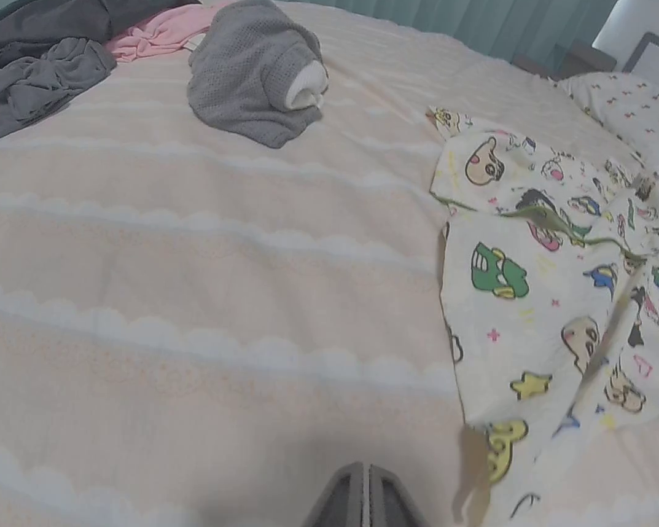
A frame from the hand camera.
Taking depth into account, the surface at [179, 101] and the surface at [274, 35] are 11.6cm apart.
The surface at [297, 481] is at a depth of 10.6cm.
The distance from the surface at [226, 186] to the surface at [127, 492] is 18.9cm.
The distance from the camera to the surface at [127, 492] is 9.2cm.
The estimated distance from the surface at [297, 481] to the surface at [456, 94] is 56.5cm.
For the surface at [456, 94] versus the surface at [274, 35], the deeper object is the surface at [456, 94].
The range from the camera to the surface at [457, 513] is 10.1cm.
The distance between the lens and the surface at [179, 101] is 30.2cm.
